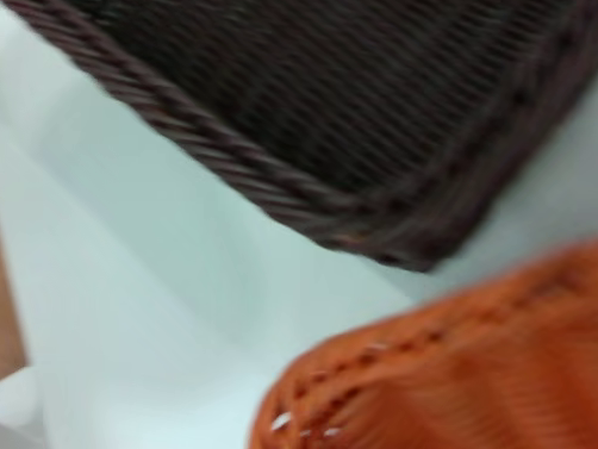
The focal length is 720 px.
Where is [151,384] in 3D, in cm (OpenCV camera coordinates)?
(-6.0, 6.5, 29.6)

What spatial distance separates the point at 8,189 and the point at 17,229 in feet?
0.08

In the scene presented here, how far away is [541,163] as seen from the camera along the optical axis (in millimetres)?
277

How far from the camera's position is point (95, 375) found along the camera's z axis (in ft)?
1.00

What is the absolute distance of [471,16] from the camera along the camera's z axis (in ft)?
1.00

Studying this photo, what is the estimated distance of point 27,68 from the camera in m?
0.40

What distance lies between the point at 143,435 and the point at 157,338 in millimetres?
39

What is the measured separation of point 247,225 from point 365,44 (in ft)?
0.31

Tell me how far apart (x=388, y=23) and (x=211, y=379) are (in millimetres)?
169

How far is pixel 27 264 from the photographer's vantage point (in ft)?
1.12

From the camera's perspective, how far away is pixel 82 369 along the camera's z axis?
0.31m

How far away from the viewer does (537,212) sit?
0.27 meters

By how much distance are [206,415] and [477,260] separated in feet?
0.39

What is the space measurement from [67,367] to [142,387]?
0.127 ft

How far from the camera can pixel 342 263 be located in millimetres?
292

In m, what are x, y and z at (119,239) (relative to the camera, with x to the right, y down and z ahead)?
(-0.082, 0.007, 0.331)

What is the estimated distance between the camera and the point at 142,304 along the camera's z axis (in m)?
0.31

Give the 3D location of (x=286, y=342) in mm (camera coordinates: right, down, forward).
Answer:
(-5, 46, 286)
